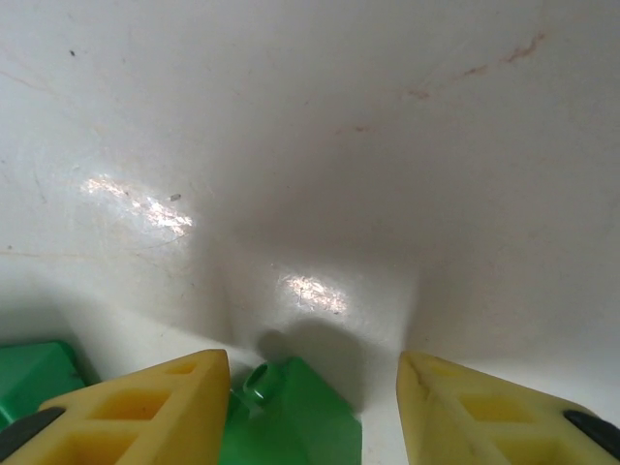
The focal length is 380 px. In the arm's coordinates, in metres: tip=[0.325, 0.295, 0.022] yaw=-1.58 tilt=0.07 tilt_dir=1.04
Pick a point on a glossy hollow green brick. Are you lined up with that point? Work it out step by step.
Glossy hollow green brick: pixel (287, 418)
Spot straight below the gripper: (313, 368)
Error right in the image ≈ -0.005 m
Error up in the image ≈ -0.002 m
Image right, in the arm's axes = (cos(yaw), sin(yaw)) = (cos(-1.58), sin(-1.58)) = (-0.009, -1.000)
Image up, in the arm's axes = (-sin(yaw), cos(yaw)) = (1.000, -0.009)
Move = error right × image right + error up × image up = -0.005 × (-0.009, -1.000) + (-0.002) × (1.000, -0.009) = (-0.002, 0.005) m
New position = tip + move = (0.325, 0.295) + (-0.002, 0.005) = (0.323, 0.300) m
Length of the move = √((-0.002)² + 0.005²) = 0.005 m
Lined up (within 0.02 m)? 0.005 < 0.02, so yes
